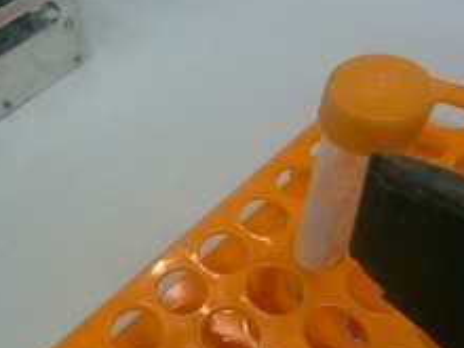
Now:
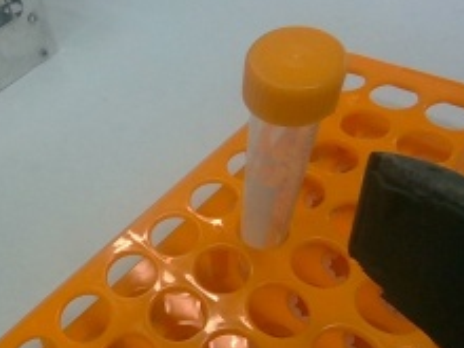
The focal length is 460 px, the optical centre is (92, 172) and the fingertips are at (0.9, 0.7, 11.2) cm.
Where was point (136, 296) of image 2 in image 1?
[186, 313]
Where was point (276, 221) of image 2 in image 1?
[335, 243]
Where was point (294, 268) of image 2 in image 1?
[350, 291]
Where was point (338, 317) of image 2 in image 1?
[399, 344]
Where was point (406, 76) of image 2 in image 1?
[460, 94]
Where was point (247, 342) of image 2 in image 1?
out of view
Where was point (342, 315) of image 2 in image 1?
[404, 342]
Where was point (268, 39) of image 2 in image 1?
[351, 66]
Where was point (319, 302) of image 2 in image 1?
[378, 327]
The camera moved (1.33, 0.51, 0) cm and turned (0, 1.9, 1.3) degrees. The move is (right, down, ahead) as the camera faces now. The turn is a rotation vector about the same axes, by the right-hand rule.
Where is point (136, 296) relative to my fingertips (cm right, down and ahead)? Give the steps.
Match in image 1: (186, 313)
Lens distortion: small
Corrected for the turn = (186, 313) rotated by (0, -1.9, -1.3) degrees = (173, 310)
Parallax in x = 173 - 136 = 37 px
Pixels from centre = 173 - 92 = 81 px
Depth = (focal length · move right - pixels from centre · move ahead) / parallax = (460 · 1.33 - 81 · 0) / 37 = (611.8 - 0) / 37 = 611.8 / 37 = 16.5 cm
Right of the camera = (x - centre x) · depth / focal length = (136 - 92) · 16.5 / 460 = 1.6 cm
Down from the camera = (y - centre y) · depth / focal length = (296 - 172) · 16.5 / 460 = 4.4 cm
Offset = (right, down, depth) - fingertips = (1.6, 4.4, 16.5) - (0.9, 0.7, 11.2) = (0.7, 3.7, 5.3) cm
Between the fingers? no
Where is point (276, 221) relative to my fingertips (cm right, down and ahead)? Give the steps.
Match in image 1: (335, 243)
Lens distortion: small
Corrected for the turn = (335, 243) rotated by (0, -1.9, -1.3) degrees = (317, 237)
Parallax in x = 317 - 276 = 41 px
Pixels from centre = 317 - 92 = 225 px
Depth = (focal length · move right - pixels from centre · move ahead) / parallax = (460 · 1.33 - 225 · 0) / 41 = (611.8 - 0) / 41 = 611.8 / 41 = 14.9 cm
Right of the camera = (x - centre x) · depth / focal length = (276 - 92) · 14.9 / 460 = 6.0 cm
Down from the camera = (y - centre y) · depth / focal length = (221 - 172) · 14.9 / 460 = 1.6 cm
Offset = (right, down, depth) - fingertips = (6.0, 1.6, 14.9) - (0.9, 0.7, 11.2) = (5.1, 0.9, 3.7) cm
Between the fingers? no
